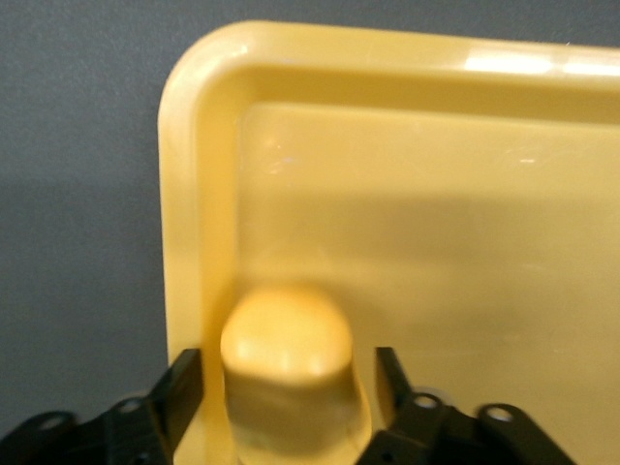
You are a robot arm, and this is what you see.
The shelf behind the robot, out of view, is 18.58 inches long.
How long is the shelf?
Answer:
The shelf is 18.58 inches long.
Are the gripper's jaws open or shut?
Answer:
The gripper's jaws are open.
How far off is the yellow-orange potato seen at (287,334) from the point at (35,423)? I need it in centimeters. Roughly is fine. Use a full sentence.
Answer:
Taking depth into account, the point at (35,423) and the yellow-orange potato seen at (287,334) are 8 cm apart.
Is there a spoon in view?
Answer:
No, there isn't.
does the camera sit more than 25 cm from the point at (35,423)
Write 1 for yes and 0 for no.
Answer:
0
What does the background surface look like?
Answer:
It is a plain, dark grey surface.
